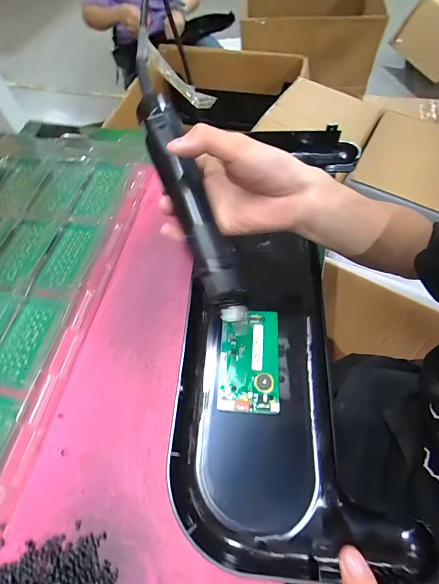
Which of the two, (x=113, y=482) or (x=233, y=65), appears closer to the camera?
(x=113, y=482)

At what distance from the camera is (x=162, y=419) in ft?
1.055

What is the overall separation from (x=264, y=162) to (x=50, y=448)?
32.5cm

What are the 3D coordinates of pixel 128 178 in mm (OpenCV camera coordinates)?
(-134, -168, 476)

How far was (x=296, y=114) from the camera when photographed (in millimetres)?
920

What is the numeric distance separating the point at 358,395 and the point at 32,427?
1.383 feet

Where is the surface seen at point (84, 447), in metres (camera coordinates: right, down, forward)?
(-0.131, 0.151, 0.313)

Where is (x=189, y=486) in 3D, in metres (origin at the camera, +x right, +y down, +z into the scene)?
(-0.026, 0.172, 0.285)

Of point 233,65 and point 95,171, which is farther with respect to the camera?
point 233,65

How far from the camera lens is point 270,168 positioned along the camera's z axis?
0.249 meters

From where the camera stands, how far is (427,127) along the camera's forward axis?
851 millimetres

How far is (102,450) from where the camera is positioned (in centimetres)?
31.2

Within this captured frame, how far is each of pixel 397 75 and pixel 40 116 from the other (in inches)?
82.81

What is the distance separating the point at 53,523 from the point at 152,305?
221 mm

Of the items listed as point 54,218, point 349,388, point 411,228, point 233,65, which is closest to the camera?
point 411,228

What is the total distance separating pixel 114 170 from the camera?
1.585ft

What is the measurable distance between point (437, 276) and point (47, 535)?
0.451 m

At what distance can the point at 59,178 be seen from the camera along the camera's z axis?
0.488 metres

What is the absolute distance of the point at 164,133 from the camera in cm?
29.0

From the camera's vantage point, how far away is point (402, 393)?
0.451 metres

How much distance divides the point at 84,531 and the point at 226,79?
1.303m

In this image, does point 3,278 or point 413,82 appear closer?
point 3,278

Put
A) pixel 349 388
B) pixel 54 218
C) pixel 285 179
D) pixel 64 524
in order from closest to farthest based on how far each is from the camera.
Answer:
pixel 285 179 → pixel 64 524 → pixel 54 218 → pixel 349 388
